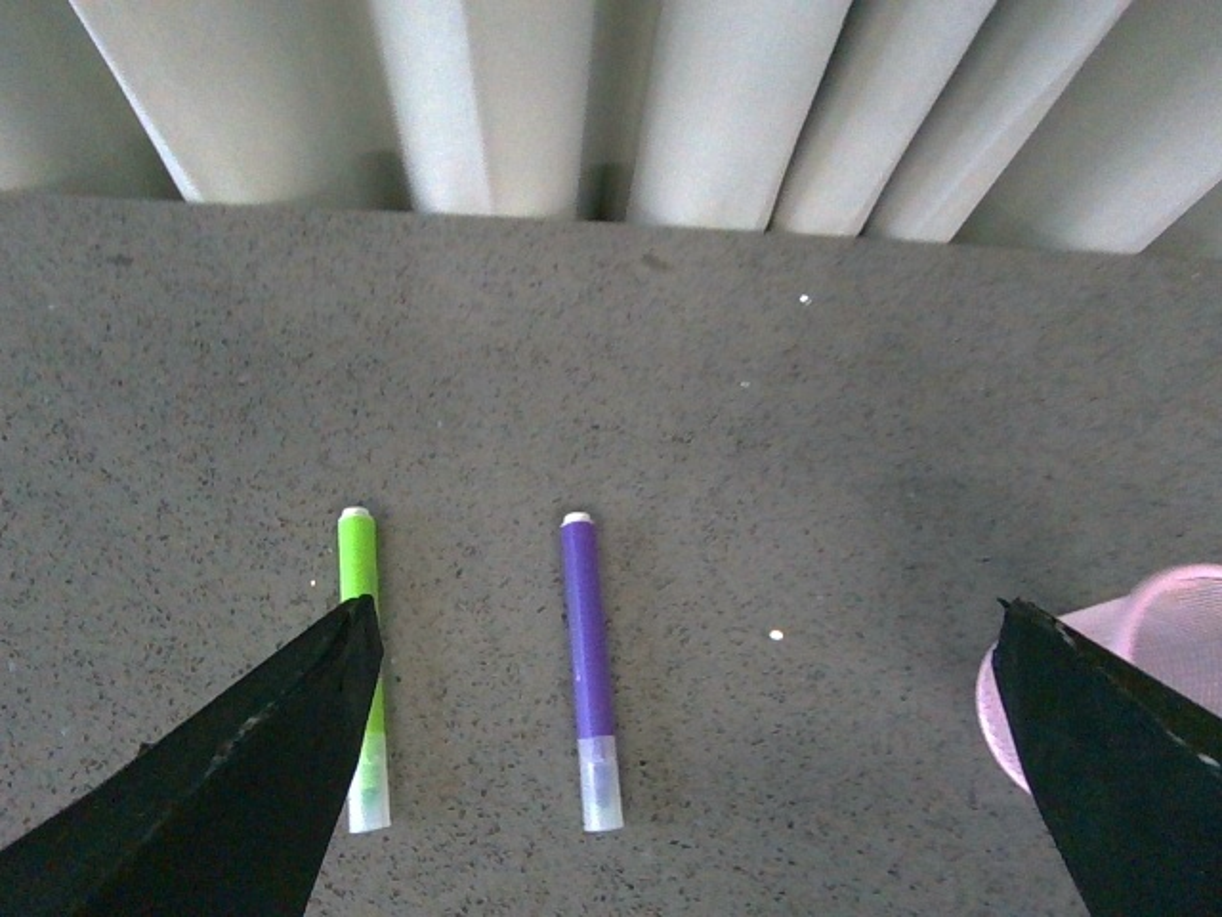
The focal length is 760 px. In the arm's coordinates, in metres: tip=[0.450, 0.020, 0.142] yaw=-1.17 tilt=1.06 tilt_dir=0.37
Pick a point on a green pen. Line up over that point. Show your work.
Green pen: pixel (358, 530)
Going straight down, the gripper lands at: (590, 816)
Gap right in the image ~ -0.105 m
Gap up in the image ~ 0.112 m
Image right, in the arm's axes = (cos(yaw), sin(yaw)) = (cos(-1.17), sin(-1.17)) = (0.390, -0.921)
Image up, in the arm's axes = (-sin(yaw), cos(yaw)) = (0.921, 0.390)
Move = gap right * image right + gap up * image up = -0.105 * (0.390, -0.921) + 0.112 * (0.921, 0.390) = (0.062, 0.140) m
New position = tip + move = (0.450, 0.020) + (0.062, 0.140) = (0.512, 0.160) m
Distance to move = sqrt(0.062**2 + 0.140**2) = 0.153 m
Lined up before moving (within 0.02 m)? 0.153 >= 0.02, so no
